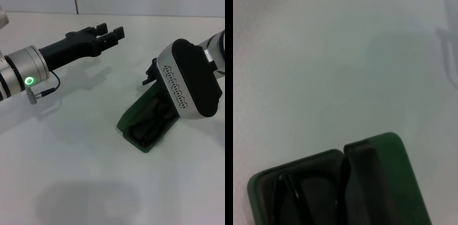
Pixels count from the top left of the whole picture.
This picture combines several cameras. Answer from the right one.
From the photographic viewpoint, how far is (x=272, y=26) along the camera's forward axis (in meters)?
0.24

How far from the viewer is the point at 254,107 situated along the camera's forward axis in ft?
0.70

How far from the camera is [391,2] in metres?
0.31

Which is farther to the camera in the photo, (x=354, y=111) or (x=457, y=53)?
(x=457, y=53)

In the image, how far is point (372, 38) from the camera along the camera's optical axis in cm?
28.6

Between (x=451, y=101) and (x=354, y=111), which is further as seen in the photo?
(x=451, y=101)

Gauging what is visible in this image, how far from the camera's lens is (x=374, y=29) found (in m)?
0.29

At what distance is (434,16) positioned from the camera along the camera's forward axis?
33.5cm

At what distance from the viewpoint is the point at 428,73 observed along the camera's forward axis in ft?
1.03

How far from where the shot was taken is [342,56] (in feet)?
0.87

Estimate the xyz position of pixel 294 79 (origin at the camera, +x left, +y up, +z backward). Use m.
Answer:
(0.036, 0.023, -0.234)

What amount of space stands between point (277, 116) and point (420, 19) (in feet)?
0.61

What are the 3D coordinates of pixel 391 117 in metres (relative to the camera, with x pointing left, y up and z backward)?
(-0.039, -0.004, -0.275)

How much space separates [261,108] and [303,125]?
0.03 metres

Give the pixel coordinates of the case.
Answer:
[392,192]

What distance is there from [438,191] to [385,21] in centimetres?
16.1

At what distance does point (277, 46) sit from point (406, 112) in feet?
0.41
